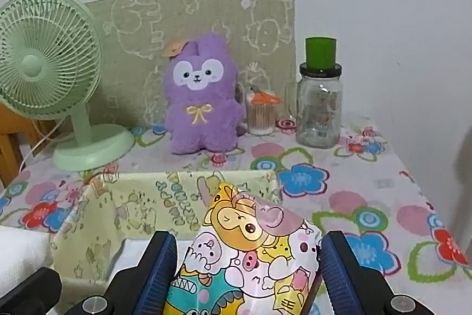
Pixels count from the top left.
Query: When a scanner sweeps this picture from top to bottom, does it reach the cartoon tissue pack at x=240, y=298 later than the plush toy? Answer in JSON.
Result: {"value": "yes"}
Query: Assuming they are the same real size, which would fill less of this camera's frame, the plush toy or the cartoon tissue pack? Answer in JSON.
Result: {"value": "the plush toy"}
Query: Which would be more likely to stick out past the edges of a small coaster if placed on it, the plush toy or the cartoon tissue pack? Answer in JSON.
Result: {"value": "the plush toy"}
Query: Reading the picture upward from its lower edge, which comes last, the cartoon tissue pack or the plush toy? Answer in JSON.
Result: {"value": "the plush toy"}
